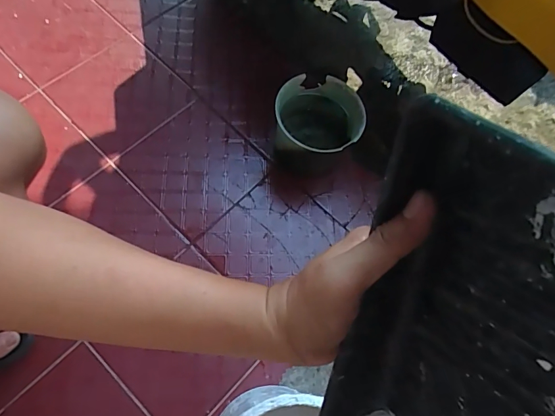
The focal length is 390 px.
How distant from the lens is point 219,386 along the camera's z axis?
548mm

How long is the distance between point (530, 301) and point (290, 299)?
0.120 m

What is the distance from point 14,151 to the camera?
12.32 inches

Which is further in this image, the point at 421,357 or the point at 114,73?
the point at 114,73

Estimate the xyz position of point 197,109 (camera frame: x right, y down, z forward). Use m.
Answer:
(-0.150, -0.185, 0.725)

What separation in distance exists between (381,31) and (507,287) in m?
0.834

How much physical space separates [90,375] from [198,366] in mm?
148

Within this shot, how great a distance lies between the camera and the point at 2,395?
0.510 metres

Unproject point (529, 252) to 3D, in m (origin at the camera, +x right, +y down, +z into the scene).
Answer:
(0.103, 0.018, 0.158)

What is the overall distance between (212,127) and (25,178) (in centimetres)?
40.4

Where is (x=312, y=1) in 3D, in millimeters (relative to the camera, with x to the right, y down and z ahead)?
(80, -471, 881)

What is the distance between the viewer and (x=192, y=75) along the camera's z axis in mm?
759

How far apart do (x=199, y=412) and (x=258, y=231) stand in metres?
0.278

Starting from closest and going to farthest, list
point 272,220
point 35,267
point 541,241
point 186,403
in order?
point 541,241
point 35,267
point 186,403
point 272,220

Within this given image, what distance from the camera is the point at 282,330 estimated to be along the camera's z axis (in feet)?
0.751

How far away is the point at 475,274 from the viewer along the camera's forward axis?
0.616 ft

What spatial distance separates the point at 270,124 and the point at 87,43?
16.69 inches

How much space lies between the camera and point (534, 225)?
154 millimetres

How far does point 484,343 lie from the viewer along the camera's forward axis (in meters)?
0.190

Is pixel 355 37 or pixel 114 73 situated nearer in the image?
pixel 114 73

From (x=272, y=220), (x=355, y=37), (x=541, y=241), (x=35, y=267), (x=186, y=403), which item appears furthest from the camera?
(x=355, y=37)

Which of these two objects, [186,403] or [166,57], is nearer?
[186,403]

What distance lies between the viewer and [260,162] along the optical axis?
27.04 inches
